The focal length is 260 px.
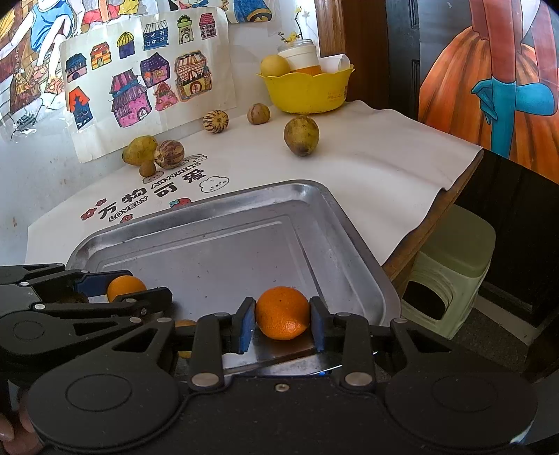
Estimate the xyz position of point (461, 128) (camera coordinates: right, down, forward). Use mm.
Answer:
(514, -323, 567)

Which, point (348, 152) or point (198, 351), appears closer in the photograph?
point (198, 351)

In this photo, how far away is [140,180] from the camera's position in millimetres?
383

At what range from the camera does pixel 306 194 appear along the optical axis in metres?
0.268

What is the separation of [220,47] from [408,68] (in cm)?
52.1

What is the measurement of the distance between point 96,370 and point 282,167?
0.328 m

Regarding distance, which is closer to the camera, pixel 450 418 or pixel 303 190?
pixel 450 418

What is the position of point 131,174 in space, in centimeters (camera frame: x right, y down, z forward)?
(-27.4, -12.3, 41.0)

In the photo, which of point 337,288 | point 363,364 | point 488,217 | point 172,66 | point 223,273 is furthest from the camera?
point 488,217

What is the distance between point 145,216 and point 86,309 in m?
0.178

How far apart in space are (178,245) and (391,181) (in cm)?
24.5

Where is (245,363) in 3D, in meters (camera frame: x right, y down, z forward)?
(-0.023, 0.077, 0.152)

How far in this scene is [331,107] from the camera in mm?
491

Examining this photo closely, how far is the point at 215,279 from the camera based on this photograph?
20.9cm

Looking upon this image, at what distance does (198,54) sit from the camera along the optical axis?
42.2 cm

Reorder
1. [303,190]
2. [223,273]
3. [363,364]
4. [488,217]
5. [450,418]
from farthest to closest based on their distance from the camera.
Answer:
[488,217], [303,190], [223,273], [363,364], [450,418]

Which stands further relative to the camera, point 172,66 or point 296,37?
point 296,37

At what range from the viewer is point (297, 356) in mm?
151

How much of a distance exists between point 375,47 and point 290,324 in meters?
0.746

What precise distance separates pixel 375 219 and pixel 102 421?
0.250m

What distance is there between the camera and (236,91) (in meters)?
0.527

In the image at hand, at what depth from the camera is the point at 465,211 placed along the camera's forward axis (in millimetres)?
611

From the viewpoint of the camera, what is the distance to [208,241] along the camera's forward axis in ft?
0.806
